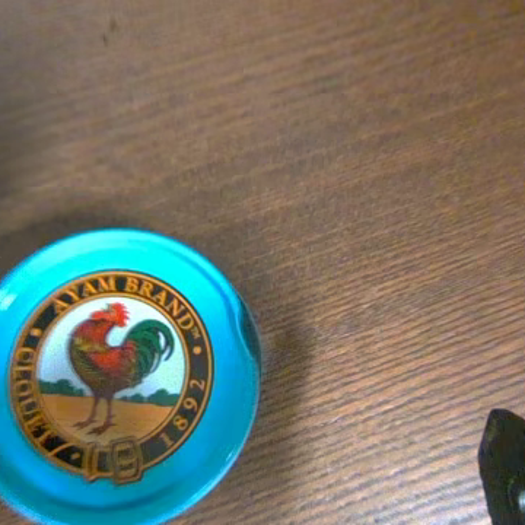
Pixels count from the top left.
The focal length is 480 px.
Input: Can you tell me how I should move the hand, sideways, vertically and forward or back, to get to the small round tin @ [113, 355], in mm? No need to be exact. Format: JSON Count right and up and forward as positive.
Output: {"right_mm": -31, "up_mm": 1, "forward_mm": 25}
